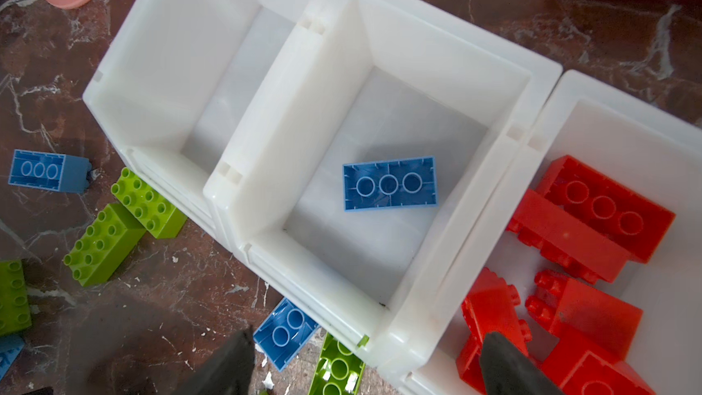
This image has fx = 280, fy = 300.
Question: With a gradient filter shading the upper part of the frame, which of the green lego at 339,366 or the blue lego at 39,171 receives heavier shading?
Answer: The blue lego.

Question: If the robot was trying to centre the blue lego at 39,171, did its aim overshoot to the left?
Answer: No.

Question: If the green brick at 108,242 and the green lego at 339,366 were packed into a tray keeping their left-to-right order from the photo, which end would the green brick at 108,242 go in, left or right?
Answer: Left.

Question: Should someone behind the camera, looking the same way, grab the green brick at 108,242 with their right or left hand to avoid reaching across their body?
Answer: Left.

